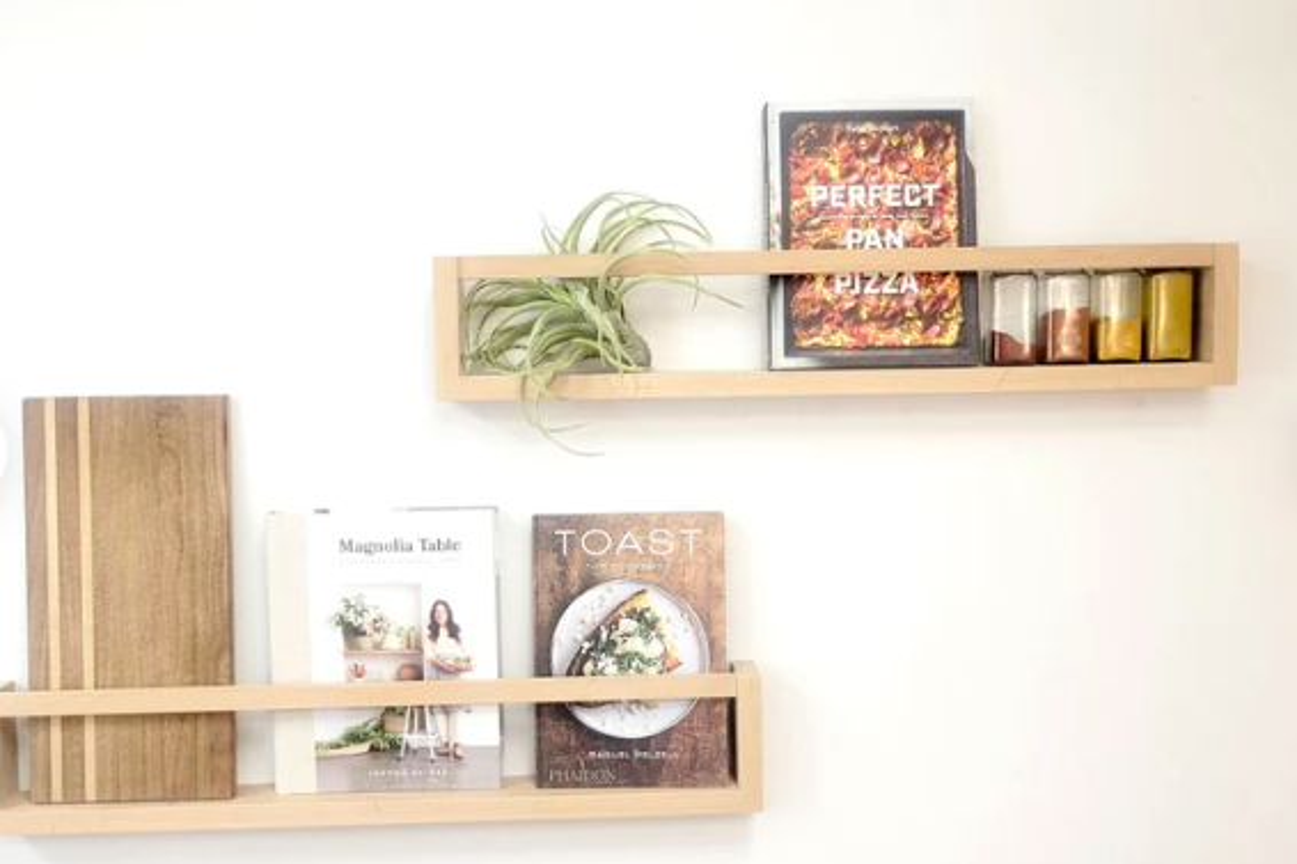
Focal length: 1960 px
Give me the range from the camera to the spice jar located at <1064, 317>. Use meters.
~1.77 metres
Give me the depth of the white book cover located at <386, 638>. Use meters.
~1.81 metres
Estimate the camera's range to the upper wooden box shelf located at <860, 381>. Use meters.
~1.76 metres
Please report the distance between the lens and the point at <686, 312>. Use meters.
~1.83 metres
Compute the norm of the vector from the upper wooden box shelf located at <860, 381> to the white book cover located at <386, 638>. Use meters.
~0.49 metres
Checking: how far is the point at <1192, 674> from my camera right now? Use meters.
~1.85 metres
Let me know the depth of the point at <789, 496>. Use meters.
~1.84 metres
